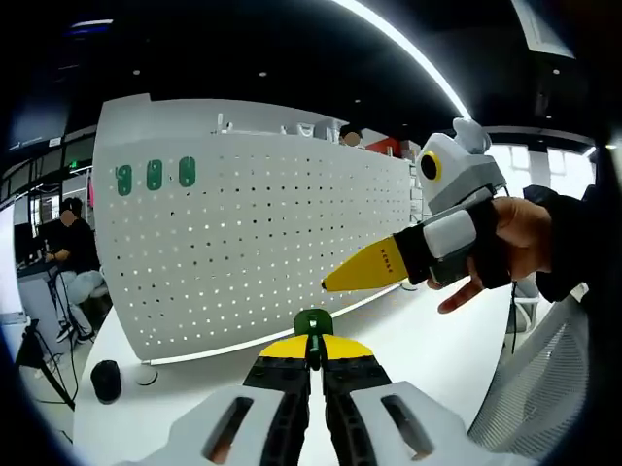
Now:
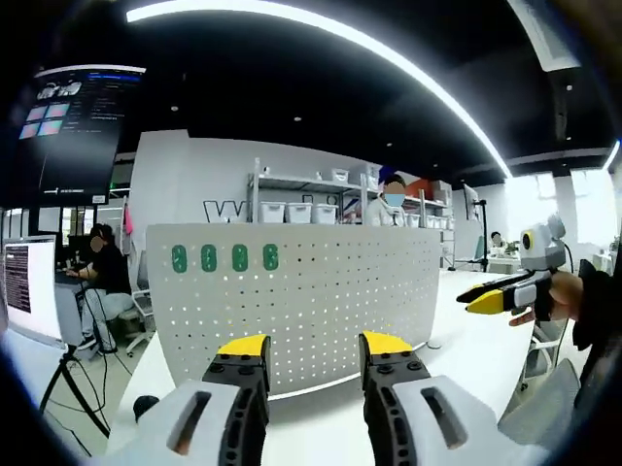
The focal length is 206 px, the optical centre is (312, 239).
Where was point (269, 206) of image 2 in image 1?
hidden
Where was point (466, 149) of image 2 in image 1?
[437, 112]
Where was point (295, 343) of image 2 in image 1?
[253, 273]
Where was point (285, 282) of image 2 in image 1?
[237, 199]
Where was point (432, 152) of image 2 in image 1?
[403, 112]
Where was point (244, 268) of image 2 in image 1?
[191, 182]
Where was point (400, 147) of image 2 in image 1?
[369, 104]
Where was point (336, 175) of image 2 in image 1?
[301, 129]
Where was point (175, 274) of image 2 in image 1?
[119, 197]
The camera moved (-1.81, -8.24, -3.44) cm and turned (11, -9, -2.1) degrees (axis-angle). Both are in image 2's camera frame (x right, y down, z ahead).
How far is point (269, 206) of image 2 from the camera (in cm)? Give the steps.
In image 1: hidden, so can't triangulate
Estimated depth: about 222.1 cm
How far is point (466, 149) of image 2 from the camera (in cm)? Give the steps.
In image 1: (437, 112)
Lens distortion: too large to triangulate
Estimated depth: about 282.9 cm
